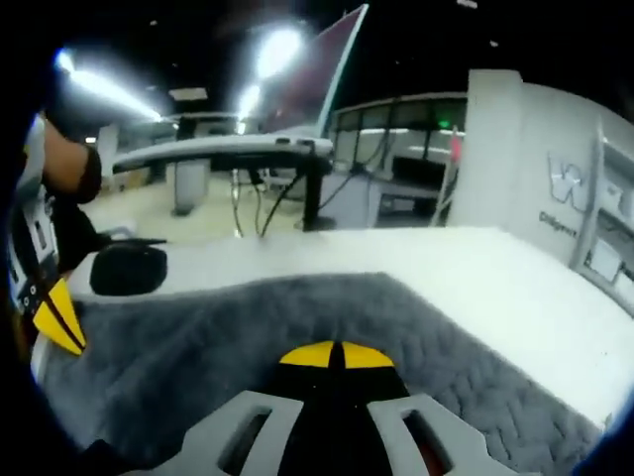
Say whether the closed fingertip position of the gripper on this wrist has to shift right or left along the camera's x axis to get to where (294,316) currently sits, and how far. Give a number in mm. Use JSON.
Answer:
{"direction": "left", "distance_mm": 35}

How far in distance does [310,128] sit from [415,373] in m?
0.26

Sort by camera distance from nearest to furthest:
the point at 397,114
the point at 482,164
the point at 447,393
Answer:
the point at 447,393, the point at 482,164, the point at 397,114

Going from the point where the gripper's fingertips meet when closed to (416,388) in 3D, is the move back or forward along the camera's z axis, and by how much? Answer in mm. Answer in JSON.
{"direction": "back", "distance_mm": 40}

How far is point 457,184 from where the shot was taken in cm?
203.8

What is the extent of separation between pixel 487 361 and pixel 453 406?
0.182 ft

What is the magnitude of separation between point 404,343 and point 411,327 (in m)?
0.02

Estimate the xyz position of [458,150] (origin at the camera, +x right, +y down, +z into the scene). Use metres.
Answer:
(1.449, -1.097, 1.879)

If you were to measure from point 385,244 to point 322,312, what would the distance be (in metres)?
0.20

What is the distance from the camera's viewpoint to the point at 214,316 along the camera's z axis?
12.4 centimetres

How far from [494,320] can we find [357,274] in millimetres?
157

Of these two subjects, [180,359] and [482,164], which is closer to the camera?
[180,359]

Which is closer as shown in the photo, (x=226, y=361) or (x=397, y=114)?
(x=226, y=361)

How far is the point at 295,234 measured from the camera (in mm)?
299

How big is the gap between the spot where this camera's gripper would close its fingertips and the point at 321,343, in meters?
0.03

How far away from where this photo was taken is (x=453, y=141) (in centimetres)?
186.1

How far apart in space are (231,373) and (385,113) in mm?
4519

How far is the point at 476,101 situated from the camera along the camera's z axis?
1.54m

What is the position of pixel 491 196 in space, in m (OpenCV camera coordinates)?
(1.734, -0.541, 1.723)

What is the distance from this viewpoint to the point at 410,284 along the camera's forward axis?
210 millimetres

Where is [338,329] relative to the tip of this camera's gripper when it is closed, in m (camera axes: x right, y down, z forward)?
(-0.006, -0.002, 0.002)

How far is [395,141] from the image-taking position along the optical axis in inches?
136.75

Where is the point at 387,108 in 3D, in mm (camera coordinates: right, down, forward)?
(1149, -2750, 3415)

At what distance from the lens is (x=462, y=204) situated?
2.03m

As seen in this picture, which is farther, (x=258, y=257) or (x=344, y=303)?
(x=258, y=257)

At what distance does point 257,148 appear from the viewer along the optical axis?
19.5cm

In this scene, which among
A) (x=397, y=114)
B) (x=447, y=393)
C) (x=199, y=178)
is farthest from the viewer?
(x=397, y=114)
